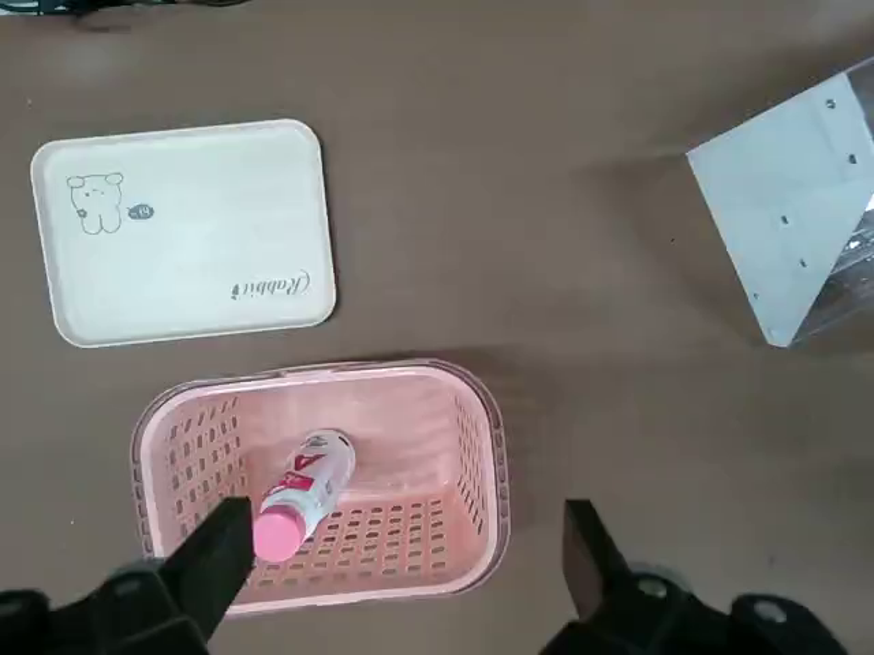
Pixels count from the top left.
With respect to the fingers, the basket located at (488, 464) is located on the right.
Along the gripper's pointing direction, the basket located at (488, 464) lies ahead of the fingertips by 0.261 m.
